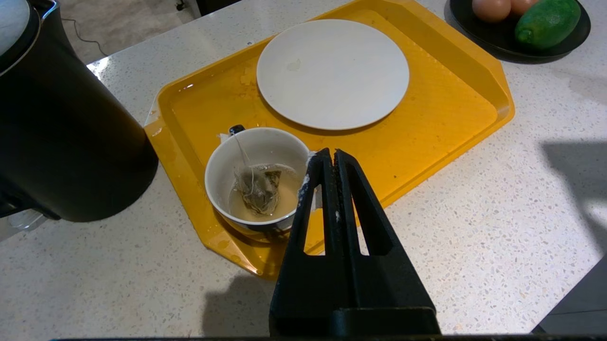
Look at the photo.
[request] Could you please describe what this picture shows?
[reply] A black gripper reaches over a speckled countertop with a yellow tray carrying a white plate and a mug with a tea bag, beside a large black container and a dark bowl of rounded items.
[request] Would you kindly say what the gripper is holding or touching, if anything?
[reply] Possibly touching the mug's side or handle
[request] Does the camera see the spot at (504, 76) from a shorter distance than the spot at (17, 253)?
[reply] No
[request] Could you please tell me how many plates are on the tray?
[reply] One
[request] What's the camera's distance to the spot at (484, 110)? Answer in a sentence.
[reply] The spot at (484, 110) appears at a camera distance of 40.6 cm.
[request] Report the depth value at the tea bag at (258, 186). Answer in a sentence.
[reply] The camera's distance to the tea bag at (258, 186) comes out to 30.2 cm.
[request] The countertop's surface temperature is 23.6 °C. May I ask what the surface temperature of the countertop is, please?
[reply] 23.6 °C
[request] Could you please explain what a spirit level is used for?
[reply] A spirit level is used to check whether a surface is perfectly horizontal or vertical.
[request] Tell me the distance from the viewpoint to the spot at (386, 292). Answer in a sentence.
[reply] The photo places the spot at (386, 292) at a depth of 7.8 cm.
